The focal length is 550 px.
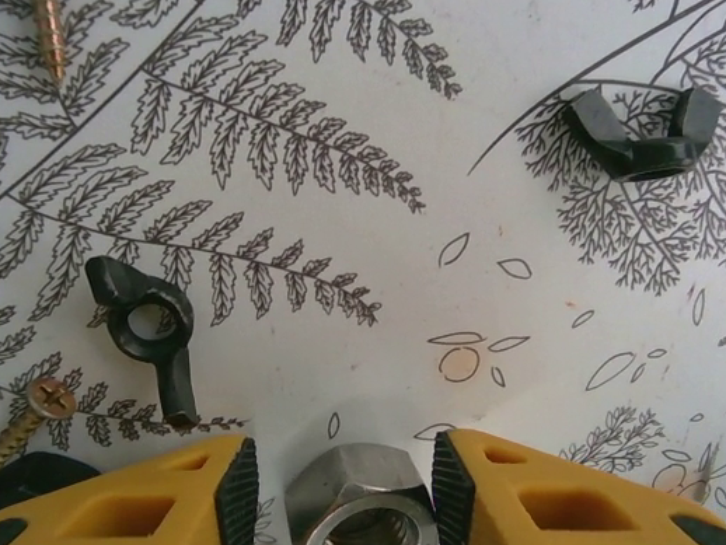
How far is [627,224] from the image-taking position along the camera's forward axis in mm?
99

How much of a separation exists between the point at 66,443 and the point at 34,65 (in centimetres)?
5.7

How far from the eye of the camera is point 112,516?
70 mm

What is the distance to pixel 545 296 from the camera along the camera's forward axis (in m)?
0.099

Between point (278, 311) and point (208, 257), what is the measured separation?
1.4cm

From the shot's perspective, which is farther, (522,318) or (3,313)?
(522,318)

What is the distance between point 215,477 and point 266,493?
28mm

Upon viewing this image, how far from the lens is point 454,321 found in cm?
9.6

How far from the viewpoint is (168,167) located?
0.075 m

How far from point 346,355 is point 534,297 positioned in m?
0.035

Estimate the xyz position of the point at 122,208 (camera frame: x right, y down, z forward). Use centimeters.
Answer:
(-3.4, -0.9, 7.5)

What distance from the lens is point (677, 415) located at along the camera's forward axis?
0.389 ft

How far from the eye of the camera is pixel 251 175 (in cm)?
7.9

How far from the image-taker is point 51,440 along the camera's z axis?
0.277 feet

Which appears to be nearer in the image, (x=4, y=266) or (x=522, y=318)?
(x=4, y=266)

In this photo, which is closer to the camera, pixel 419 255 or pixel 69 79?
pixel 69 79

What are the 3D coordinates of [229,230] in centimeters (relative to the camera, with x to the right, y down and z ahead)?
(-2.0, -0.6, 8.1)
